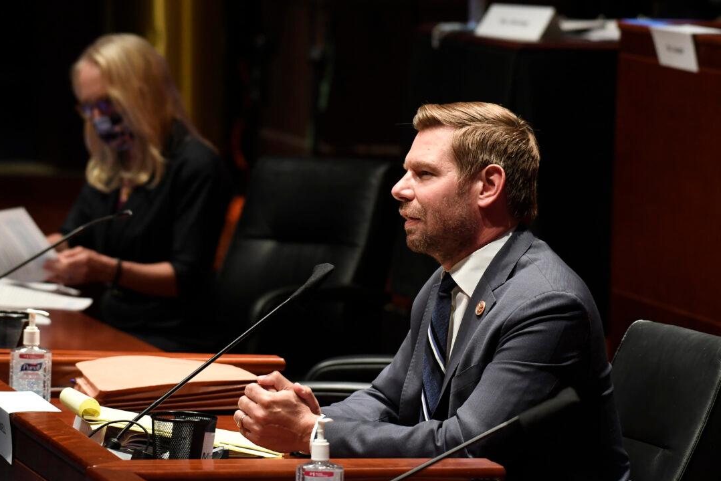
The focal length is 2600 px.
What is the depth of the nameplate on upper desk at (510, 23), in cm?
814.1
